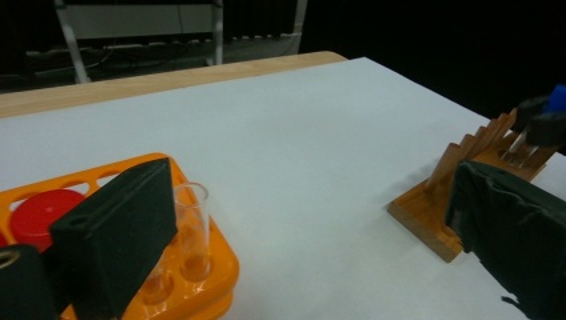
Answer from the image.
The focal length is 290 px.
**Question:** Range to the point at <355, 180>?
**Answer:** Roughly 12.2in

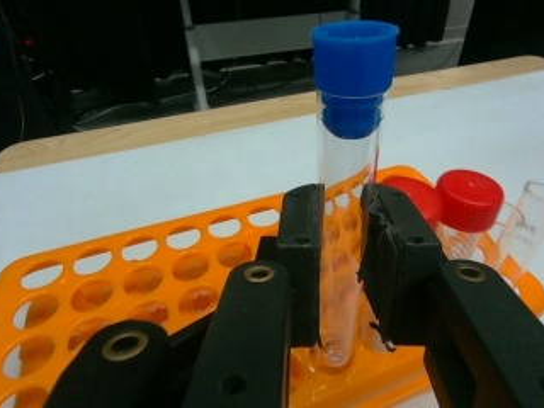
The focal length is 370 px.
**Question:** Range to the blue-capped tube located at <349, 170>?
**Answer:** Roughly 2.8in

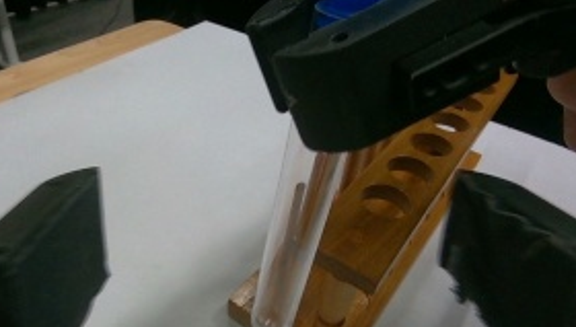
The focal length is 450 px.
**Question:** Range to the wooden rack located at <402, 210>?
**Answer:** Roughly 8.4in

